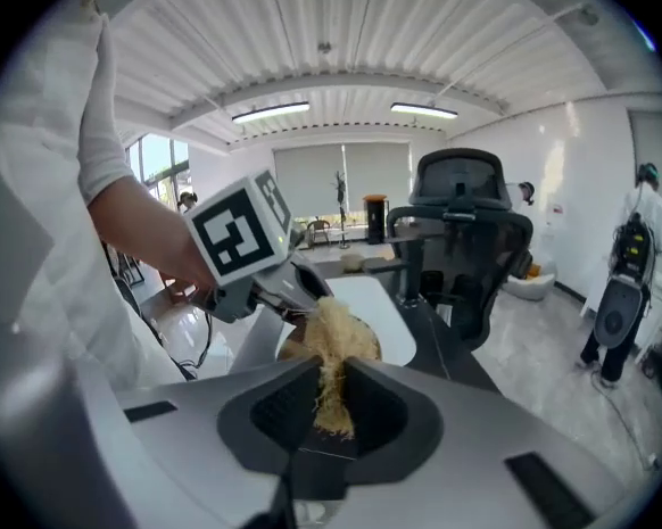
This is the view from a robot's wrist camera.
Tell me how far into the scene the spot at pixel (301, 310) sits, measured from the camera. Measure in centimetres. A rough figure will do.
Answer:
around 16 centimetres
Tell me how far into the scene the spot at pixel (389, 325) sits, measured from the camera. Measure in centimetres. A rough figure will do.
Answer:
around 38 centimetres
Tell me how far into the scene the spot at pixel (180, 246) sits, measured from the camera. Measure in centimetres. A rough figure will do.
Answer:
around 14 centimetres
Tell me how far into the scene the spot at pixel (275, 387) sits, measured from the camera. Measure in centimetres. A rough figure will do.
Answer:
around 6 centimetres
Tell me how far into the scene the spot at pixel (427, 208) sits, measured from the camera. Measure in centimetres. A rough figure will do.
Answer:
around 50 centimetres
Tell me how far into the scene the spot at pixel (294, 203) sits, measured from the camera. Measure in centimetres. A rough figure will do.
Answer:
around 409 centimetres
